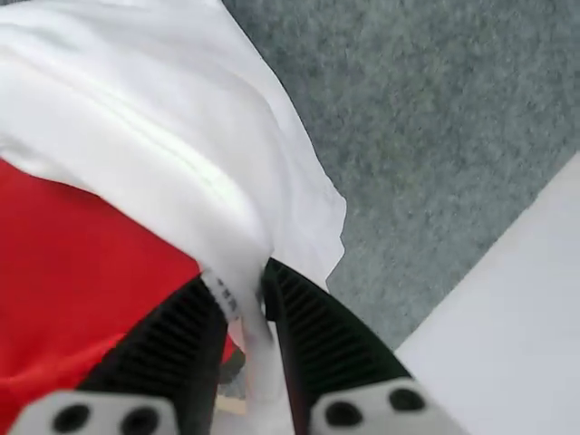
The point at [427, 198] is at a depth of 0.326 m.
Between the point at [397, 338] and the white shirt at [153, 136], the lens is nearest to the white shirt at [153, 136].
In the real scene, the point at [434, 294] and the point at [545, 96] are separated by 0.186 m, point to point.
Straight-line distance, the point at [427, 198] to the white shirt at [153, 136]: 0.245 m.
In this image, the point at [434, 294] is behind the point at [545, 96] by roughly 0.060 m.
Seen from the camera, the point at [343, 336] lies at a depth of 0.096 m.
